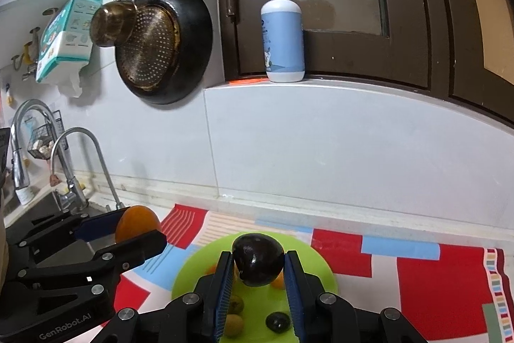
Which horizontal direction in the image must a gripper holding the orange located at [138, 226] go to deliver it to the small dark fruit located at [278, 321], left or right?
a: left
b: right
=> b
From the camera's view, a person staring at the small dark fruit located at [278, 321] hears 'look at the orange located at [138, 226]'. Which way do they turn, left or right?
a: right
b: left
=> b
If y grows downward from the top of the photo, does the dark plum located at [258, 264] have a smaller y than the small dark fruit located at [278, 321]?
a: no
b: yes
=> b
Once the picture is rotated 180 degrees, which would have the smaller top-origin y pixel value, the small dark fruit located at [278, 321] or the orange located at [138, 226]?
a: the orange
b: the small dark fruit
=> b
